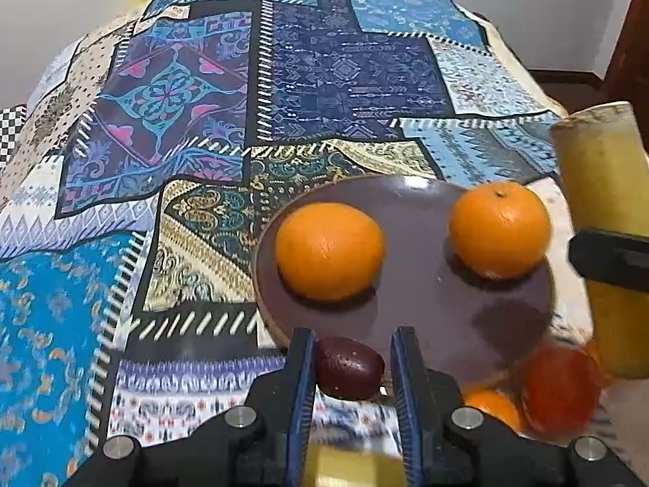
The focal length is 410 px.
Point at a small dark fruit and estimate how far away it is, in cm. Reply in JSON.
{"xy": [348, 367], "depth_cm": 12.2}
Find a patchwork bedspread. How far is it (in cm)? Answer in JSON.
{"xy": [25, 338], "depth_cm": 20.0}
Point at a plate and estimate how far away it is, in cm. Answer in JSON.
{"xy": [421, 287], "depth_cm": 25.8}
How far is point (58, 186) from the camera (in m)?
0.314
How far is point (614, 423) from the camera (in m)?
0.184
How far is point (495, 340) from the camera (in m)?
0.223
